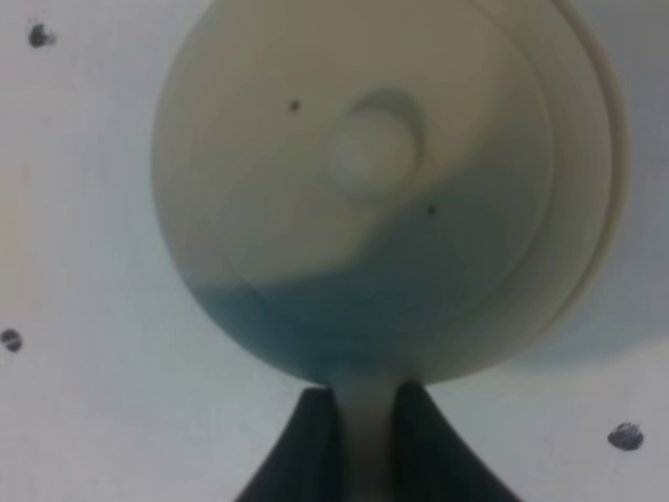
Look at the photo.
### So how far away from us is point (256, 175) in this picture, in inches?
6.1 inches

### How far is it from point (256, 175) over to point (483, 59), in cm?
6.0 centimetres

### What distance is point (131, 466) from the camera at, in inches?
7.1 inches

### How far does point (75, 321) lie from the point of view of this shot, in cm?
17.9 centimetres

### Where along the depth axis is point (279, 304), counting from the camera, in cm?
16.0 centimetres

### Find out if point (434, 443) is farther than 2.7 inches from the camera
yep

